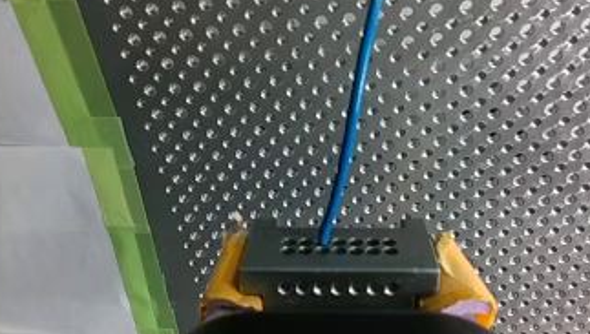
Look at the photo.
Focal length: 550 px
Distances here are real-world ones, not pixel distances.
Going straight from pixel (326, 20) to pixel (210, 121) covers 12.3 centimeters.
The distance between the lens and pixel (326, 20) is 39.0 centimeters.
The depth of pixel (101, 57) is 43.0 centimeters.
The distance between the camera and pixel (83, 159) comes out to 48.0 centimeters.
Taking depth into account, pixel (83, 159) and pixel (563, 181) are 39.5 centimeters apart.
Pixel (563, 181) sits 42.1 centimeters from the camera.
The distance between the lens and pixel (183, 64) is 42.2 centimeters.
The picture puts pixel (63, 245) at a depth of 53.9 centimeters.
